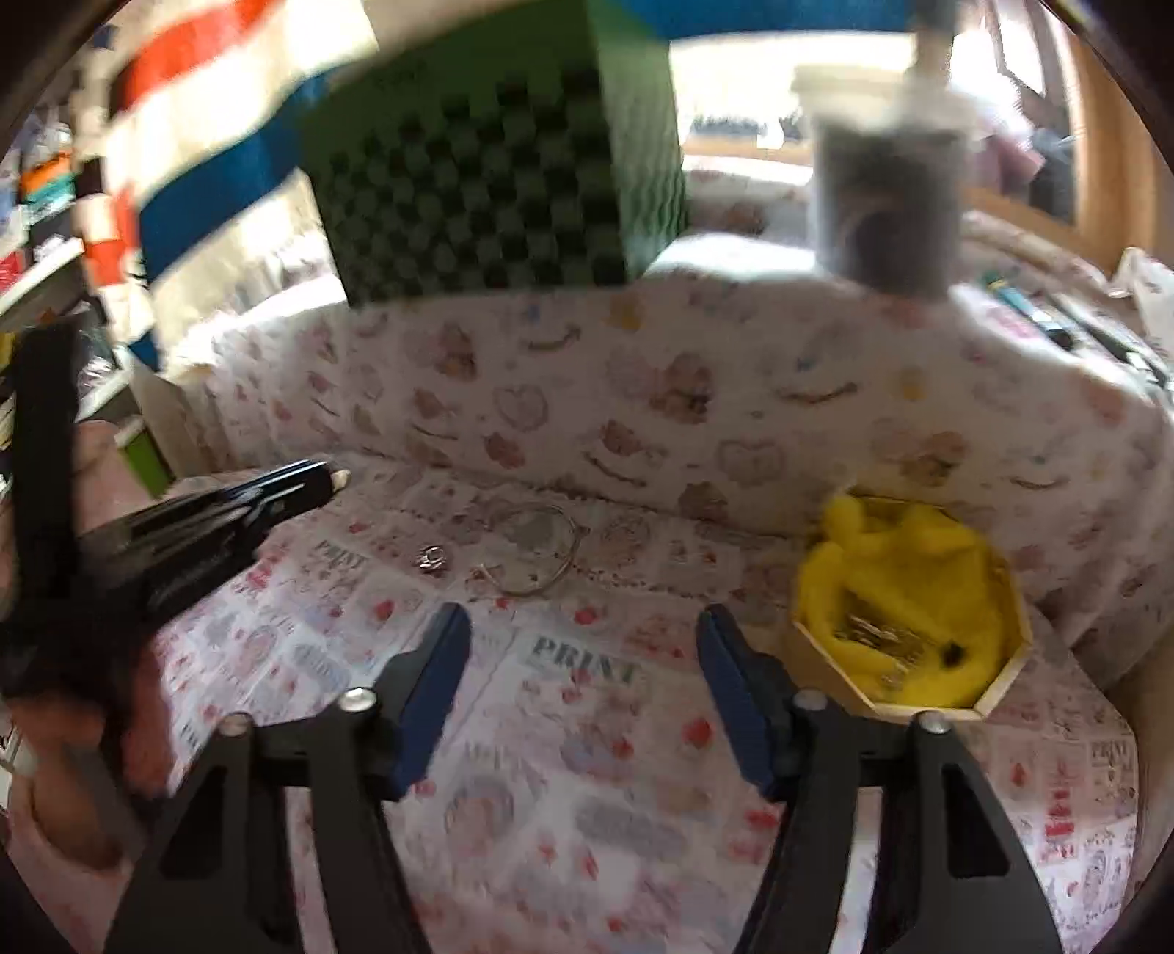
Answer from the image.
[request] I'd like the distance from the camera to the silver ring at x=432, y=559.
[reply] The camera is 25.4 centimeters from the silver ring at x=432, y=559.
